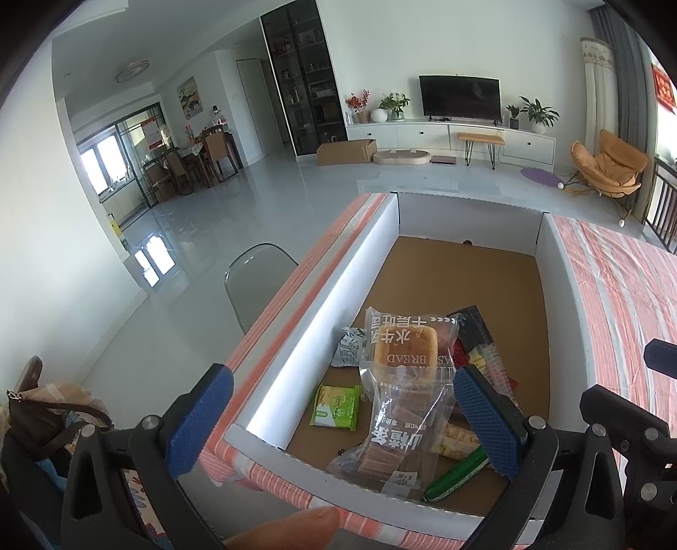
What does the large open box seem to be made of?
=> Cardboard
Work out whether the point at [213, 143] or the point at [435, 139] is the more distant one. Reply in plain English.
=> Checking the point at [213, 143] against the point at [435, 139], the farther from the camera turns out to be the point at [213, 143].
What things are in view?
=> An open box of packaged food on a striped cloth, robot gripper parts, a fingertip, chairs, a television, a long white cabinet, plants and a bag are in view.
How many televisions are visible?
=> One
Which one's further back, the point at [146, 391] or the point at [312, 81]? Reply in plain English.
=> In this photo, of the point at [146, 391] and the point at [312, 81], the more distant one is the point at [312, 81].
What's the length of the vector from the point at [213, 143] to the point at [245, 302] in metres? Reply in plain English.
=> The straight-line distance between the point at [213, 143] and the point at [245, 302] is 3.61 meters.
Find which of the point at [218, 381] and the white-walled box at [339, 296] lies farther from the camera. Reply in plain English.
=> Of the two, the point at [218, 381] and the white-walled box at [339, 296], the farther is the white-walled box at [339, 296].
